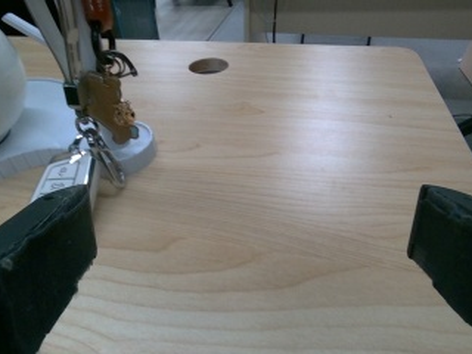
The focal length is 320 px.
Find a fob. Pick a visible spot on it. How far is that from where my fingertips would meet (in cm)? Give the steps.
Where the fingertips would meet: at (250, 195), depth ≈ 11.2 cm
Fob: at (73, 170), depth ≈ 20.8 cm
Forward = object depth - fingertip depth = 20.8 - 11.2 = 9.6 cm
Right of the fingertips ≈ -10.8 cm
Down from the fingertips ≈ -1.1 cm
Straight-line distance = √(forward² + right² + down²) = √(9.6² + (-10.8)² + (-1.1)²) = 14.5 cm
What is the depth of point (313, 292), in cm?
16.9
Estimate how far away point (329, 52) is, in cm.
41.1
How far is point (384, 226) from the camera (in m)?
0.199
